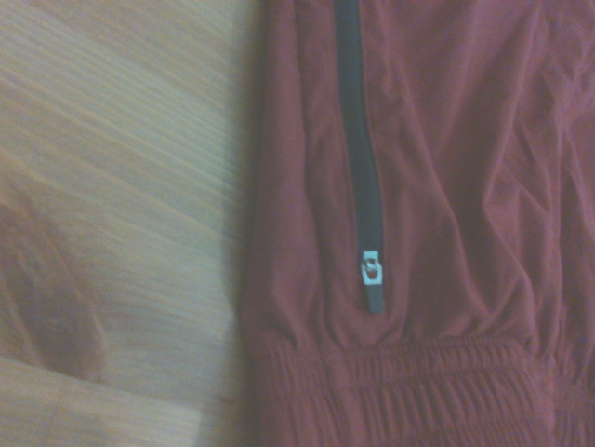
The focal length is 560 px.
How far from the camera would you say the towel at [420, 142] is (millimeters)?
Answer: I can't spot any towel.
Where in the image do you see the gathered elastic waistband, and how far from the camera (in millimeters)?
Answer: [409, 392], 193mm
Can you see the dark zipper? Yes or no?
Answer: yes
